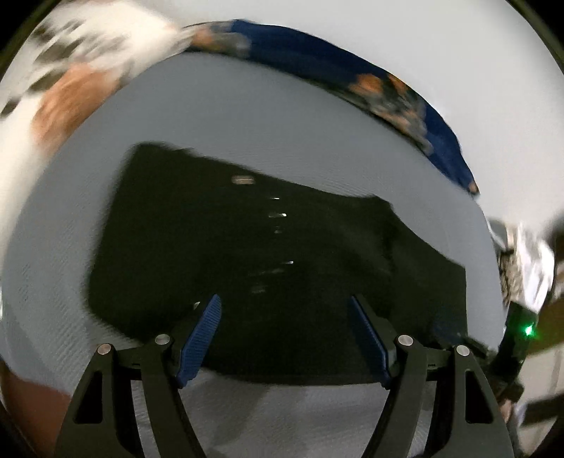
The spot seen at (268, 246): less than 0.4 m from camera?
yep

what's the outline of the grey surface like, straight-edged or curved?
curved, rounded edge

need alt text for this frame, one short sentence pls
A dark piece of fabric lies spread on a grey surface between two black gripper fingers, with patterned cloth behind.

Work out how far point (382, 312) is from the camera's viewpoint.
Estimated at 0.222 m.

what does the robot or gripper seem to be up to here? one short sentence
It looks like it's handling a dark cloth item, maybe to fold or pick it up.

